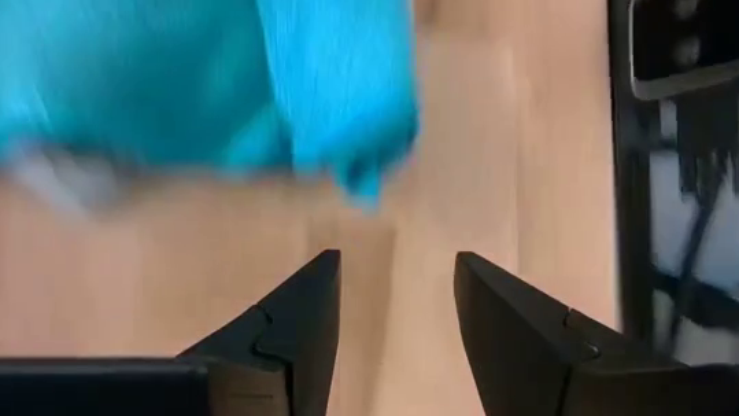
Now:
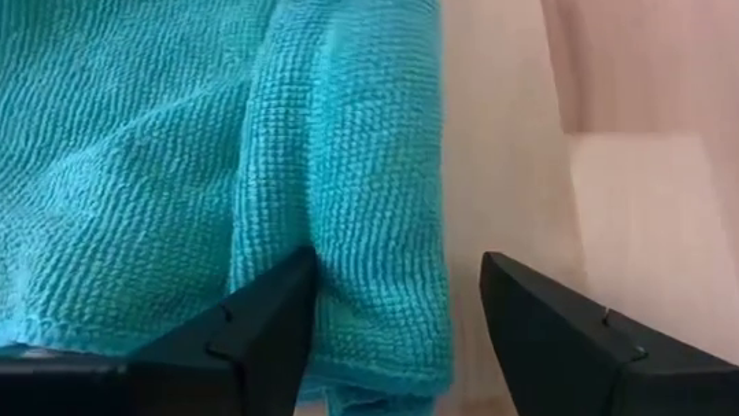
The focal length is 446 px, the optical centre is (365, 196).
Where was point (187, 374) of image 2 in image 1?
on the gripper
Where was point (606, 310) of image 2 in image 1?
on the gripper
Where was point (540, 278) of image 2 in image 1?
on the gripper
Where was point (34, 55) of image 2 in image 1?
out of view
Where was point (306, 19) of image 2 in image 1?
out of view
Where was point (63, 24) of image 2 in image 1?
out of view
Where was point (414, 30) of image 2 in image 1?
out of view
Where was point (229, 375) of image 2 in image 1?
on the gripper
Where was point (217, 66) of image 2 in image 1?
out of view
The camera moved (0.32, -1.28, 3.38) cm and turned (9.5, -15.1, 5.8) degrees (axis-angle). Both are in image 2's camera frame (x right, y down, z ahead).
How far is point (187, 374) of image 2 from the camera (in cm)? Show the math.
In image 1: it moves with the camera, so can't triangulate
Depth: about 4.5 cm
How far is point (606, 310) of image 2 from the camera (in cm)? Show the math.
In image 1: it moves with the camera, so can't triangulate
Depth: about 7.5 cm
